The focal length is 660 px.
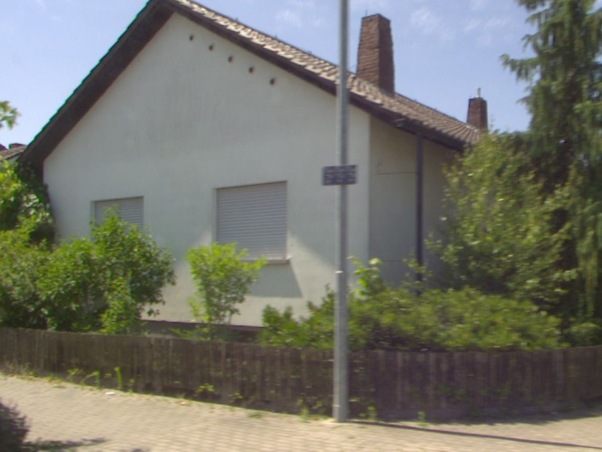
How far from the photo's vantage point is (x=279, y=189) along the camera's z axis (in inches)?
474

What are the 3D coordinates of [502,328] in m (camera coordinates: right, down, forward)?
(2.33, 1.13, 7.39)

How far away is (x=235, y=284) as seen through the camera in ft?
34.3

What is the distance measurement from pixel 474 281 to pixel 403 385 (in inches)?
105

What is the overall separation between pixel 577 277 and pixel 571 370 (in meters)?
2.16

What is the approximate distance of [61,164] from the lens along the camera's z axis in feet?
54.3

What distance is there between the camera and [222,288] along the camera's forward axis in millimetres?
10426

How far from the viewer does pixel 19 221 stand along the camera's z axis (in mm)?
16141

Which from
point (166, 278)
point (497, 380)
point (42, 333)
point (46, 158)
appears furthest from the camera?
point (46, 158)

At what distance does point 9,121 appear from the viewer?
23.3 feet

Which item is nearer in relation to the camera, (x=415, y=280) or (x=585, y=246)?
(x=585, y=246)

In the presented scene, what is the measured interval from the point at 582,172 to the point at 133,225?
26.3 feet

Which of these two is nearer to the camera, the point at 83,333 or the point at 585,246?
the point at 585,246

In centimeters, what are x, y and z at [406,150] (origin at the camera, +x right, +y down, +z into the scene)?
(183, -125, 1142)

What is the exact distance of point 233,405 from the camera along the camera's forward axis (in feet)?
26.7

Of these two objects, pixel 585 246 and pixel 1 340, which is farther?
pixel 1 340

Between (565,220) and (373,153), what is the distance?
133 inches

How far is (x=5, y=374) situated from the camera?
1142 cm

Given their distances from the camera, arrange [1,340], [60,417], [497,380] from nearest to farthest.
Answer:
[497,380] → [60,417] → [1,340]

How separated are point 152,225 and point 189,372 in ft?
19.9

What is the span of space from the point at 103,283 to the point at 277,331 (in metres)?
4.05

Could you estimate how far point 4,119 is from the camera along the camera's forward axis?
23.6 ft

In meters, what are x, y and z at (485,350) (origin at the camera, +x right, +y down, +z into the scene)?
(2.05, 1.32, 7.10)
